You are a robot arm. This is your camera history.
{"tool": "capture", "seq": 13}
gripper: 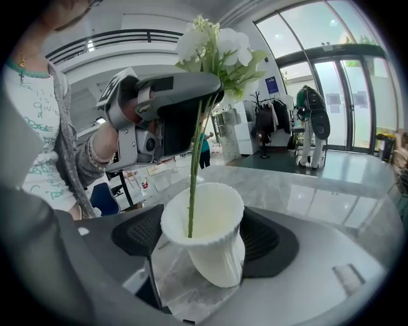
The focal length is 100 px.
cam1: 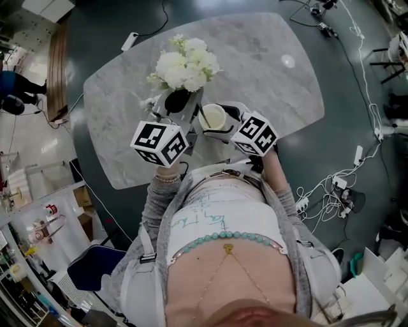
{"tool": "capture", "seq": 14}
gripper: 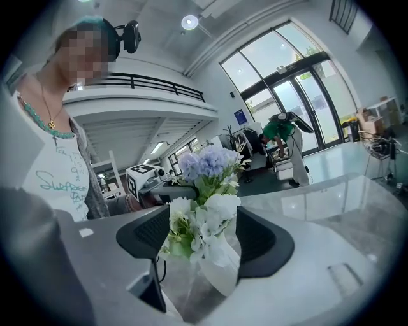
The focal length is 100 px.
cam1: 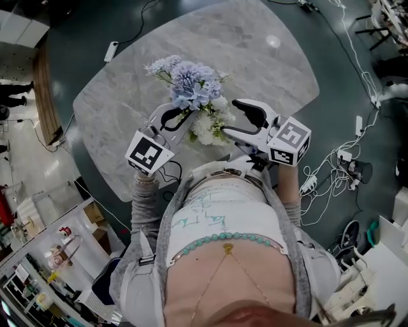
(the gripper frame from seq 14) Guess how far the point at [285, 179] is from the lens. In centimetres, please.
172
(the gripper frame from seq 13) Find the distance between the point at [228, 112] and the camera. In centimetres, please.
299
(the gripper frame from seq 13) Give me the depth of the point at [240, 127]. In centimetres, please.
276
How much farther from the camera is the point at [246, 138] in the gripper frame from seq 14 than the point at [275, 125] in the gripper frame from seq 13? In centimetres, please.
63
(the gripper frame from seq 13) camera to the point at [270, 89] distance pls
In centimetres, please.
198
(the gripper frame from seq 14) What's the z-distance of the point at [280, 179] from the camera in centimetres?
184
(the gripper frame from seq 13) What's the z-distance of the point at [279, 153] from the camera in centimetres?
230
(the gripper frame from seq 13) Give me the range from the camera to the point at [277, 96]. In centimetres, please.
193
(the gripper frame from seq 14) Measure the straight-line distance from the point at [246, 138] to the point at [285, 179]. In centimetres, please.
150
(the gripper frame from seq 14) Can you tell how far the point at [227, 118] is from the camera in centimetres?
316
